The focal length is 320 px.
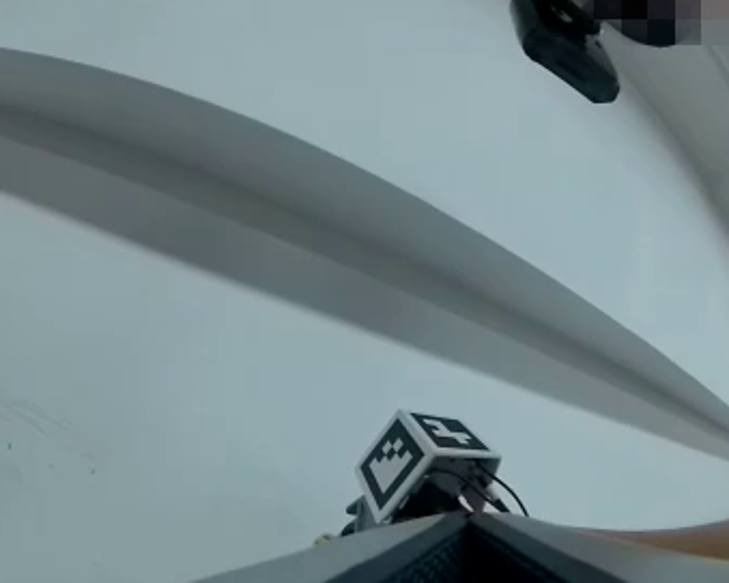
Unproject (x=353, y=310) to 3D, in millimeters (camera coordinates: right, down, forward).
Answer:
(-19, 32, 563)

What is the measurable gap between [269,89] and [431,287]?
0.426 m

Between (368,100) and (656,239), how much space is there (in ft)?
3.030

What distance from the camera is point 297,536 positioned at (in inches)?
15.54

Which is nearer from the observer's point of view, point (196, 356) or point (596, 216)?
point (196, 356)

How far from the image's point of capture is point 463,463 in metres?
0.196

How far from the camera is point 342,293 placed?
1.868 feet

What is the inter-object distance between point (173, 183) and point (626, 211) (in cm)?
105.8

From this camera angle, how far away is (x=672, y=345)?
24.08 inches

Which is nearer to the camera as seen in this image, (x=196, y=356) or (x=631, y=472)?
(x=196, y=356)

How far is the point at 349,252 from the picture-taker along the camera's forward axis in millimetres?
603

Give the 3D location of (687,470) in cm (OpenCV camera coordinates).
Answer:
(118.2, 62.9, 69.8)

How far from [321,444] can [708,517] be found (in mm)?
1669

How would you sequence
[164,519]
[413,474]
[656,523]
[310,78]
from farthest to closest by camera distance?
1. [656,523]
2. [310,78]
3. [164,519]
4. [413,474]

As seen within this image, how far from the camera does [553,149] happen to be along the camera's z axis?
2.220ft

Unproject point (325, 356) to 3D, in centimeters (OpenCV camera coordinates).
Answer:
(-6.3, 10.0, 51.8)

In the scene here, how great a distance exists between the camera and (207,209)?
1.829 feet

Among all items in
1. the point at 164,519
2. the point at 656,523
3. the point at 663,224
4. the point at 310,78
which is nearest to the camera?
the point at 164,519

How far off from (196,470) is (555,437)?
68.9 centimetres

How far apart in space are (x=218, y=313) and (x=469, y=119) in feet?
1.826

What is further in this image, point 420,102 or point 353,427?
point 420,102

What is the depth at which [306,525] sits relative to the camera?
1.327 feet

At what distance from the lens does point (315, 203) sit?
55.4 centimetres
